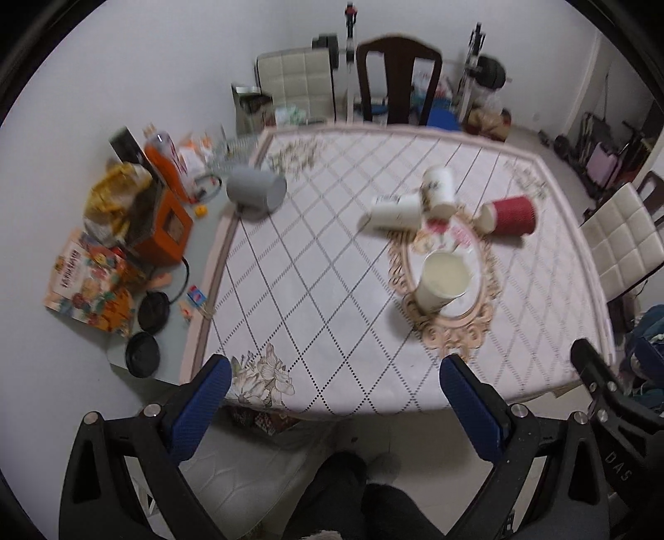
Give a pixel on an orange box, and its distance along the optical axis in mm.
(164, 231), 411 mm

